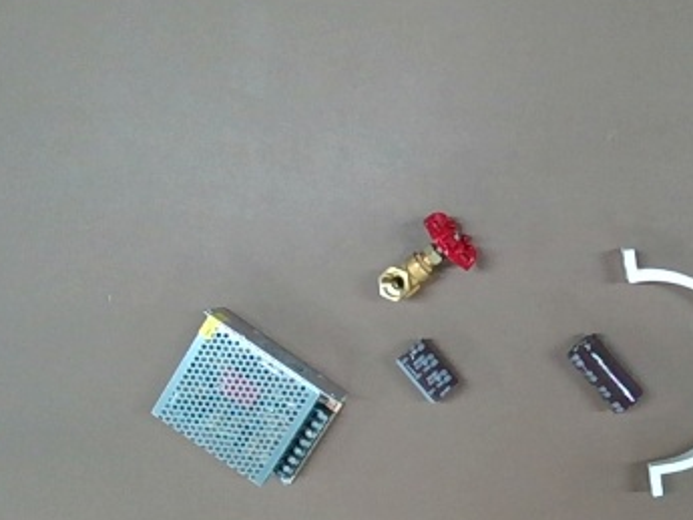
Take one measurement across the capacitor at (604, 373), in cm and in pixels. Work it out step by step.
Actual span: about 6.8 cm
Edges: (576, 340), (632, 406)
Span in the image = sqrt((632 - 576)^2 + (406 - 340)^2) = 87 px
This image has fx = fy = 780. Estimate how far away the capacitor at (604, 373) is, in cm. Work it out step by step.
Depth = focal length * actual span / span in the image = 780 * 6.8 / 87 = 61.0 cm
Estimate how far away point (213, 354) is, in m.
0.627
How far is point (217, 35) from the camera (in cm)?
61.9
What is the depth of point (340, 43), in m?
0.611
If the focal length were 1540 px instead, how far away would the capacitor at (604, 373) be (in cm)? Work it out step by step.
Depth = focal length * actual span / span in the image = 1540 * 6.8 / 87 = 120.4 cm
